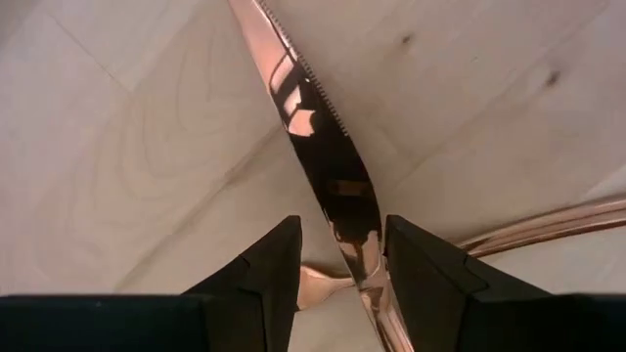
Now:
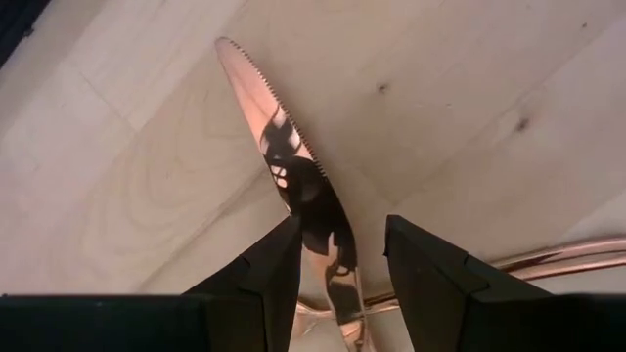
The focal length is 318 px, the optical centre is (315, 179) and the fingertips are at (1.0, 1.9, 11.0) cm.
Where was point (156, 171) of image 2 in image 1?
[154, 136]
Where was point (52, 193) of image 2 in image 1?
[35, 164]
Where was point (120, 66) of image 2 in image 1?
[107, 14]
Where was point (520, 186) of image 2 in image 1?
[546, 145]
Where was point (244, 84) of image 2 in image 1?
[257, 31]
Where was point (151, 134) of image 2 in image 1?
[146, 94]
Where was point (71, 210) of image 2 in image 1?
[58, 183]
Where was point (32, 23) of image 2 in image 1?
out of view
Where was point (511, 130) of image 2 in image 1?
[540, 85]
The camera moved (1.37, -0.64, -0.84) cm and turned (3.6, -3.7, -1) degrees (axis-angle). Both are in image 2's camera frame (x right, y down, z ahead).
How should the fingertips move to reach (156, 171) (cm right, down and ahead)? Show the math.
Match in image 1: (154, 136)
Lens distortion: small
Without the rotation = (154, 136) rotated by (-3.6, 3.7, 1) degrees = (181, 155)
Parallax in x = 181 - 156 = 25 px
Pixels from centre = 181 - 315 = -134 px
Depth = (focal length × move right - pixels from centre × move ahead) / parallax = (318 × 1.37 - (-134) × (-0.84)) / 25 = (435.66 - 112.56) / 25 = 323.1 / 25 = 12.9 cm
Right of the camera = (x - centre x) × depth / focal length = (156 - 315) × 12.9 / 318 = -6.4 cm
Down from the camera = (y - centre y) × depth / focal length = (171 - 179) × 12.9 / 318 = -0.3 cm
From the fingertips = (right, down, depth) - fingertips = (-6.4, -0.3, 12.9) - (1.0, 1.9, 11.0) = (-7.4, -2.2, 1.9) cm
If I closed now, would that point be between the fingertips? no
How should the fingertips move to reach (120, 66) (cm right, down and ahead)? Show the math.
Match in image 1: (107, 14)
Lens distortion: small
Without the rotation = (107, 14) rotated by (-3.6, 3.7, 1) degrees = (143, 41)
Parallax in y = 41 - 66 = -25 px
Pixels from centre = 41 - 179 = -138 px
Depth = (focal length × move down - pixels from centre × move ahead) / parallax = (318 × (-0.64) - (-138) × (-0.84)) / (-25) = (-203.52 - 115.92) / (-25) = -319.44 / (-25) = 12.8 cm
Right of the camera = (x - centre x) × depth / focal length = (120 - 315) × 12.8 / 318 = -7.8 cm
Down from the camera = (y - centre y) × depth / focal length = (66 - 179) × 12.8 / 318 = -4.5 cm
From the fingertips = (right, down, depth) - fingertips = (-7.8, -4.5, 12.8) - (1.0, 1.9, 11.0) = (-8.8, -6.4, 1.8) cm
If I closed now, would that point be between the fingertips? no
